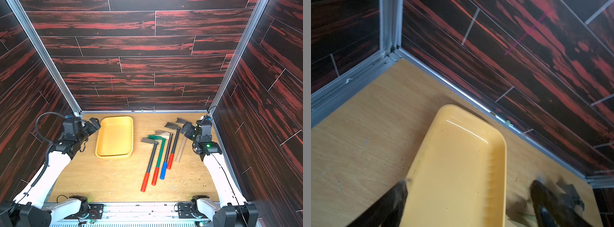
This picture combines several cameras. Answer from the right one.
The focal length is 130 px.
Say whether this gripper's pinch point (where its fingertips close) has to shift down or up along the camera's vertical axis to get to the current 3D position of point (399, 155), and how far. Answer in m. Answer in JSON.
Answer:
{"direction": "down", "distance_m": 0.050}

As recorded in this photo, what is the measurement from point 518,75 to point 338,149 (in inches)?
20.15

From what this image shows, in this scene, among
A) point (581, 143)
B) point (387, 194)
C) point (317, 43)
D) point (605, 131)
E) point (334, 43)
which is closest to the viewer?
point (387, 194)

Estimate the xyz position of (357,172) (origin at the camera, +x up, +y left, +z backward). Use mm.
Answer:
(-119, 225, -278)

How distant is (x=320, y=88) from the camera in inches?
13.90

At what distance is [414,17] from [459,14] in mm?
156

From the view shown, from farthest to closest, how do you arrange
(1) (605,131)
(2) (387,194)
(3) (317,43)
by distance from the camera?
(1) (605,131) > (3) (317,43) > (2) (387,194)

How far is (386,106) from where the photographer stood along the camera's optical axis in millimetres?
372

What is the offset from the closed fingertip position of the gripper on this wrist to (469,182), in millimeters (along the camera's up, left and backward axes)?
(-139, -17, -279)

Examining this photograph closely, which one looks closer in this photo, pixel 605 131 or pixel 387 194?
pixel 387 194

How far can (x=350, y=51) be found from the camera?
15.01 inches

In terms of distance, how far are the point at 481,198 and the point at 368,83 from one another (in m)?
0.457

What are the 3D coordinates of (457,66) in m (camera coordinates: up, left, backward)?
(0.167, 0.019, -0.481)

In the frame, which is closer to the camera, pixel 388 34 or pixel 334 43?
pixel 334 43

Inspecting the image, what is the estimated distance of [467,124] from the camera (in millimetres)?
438

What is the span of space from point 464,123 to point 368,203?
0.300m

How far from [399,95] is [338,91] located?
0.498 ft

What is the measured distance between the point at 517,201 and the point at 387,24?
2.300ft

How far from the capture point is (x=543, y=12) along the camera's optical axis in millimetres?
299

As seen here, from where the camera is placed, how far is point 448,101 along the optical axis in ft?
1.599

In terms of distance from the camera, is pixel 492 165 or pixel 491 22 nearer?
pixel 491 22

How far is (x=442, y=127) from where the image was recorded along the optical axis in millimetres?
420

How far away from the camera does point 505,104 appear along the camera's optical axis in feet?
1.716

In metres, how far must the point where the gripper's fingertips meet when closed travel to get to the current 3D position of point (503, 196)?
0.299

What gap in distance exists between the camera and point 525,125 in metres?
0.572

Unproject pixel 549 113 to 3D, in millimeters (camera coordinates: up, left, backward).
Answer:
(-1, -332, -479)

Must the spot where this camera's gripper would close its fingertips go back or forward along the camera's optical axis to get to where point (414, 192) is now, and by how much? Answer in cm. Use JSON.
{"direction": "forward", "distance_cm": 20.8}
